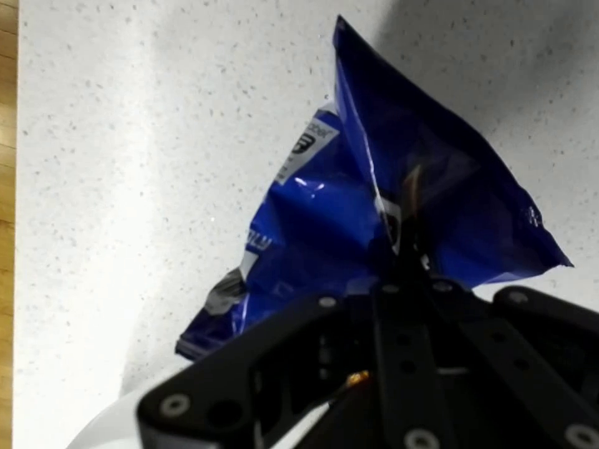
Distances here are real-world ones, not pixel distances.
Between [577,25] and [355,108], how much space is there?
17.8 centimetres

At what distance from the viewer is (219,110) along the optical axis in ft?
0.90

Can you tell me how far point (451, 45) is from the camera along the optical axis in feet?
0.83

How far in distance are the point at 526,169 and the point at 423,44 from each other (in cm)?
10.6

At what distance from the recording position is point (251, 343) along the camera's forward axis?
0.10 metres

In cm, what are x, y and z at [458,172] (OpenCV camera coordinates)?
(5.2, -1.7, 14.9)

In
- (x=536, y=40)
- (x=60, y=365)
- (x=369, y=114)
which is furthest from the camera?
(x=60, y=365)

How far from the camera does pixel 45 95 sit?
271 millimetres

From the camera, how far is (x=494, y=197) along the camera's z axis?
0.15 metres

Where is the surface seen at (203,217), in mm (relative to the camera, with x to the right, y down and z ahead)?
(-65, -4, 308)

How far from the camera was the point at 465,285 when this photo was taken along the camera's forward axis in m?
0.13

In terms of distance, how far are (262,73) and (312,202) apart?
131 millimetres

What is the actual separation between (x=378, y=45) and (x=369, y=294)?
0.18m

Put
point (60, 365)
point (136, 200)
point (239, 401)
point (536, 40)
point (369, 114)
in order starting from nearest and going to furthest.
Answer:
point (239, 401) → point (369, 114) → point (536, 40) → point (136, 200) → point (60, 365)

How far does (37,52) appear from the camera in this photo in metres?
0.26

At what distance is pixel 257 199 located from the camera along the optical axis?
301 millimetres

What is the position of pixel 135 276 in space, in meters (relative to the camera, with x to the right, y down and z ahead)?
(-0.118, 0.038, 0.331)

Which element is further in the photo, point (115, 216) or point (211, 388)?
point (115, 216)

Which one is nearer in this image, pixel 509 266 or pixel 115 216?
pixel 509 266

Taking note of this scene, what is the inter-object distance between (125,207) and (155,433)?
246mm

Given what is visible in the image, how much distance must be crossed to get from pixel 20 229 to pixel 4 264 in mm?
1316

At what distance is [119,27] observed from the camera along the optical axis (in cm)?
25.2

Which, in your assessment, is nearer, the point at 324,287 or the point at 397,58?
the point at 324,287
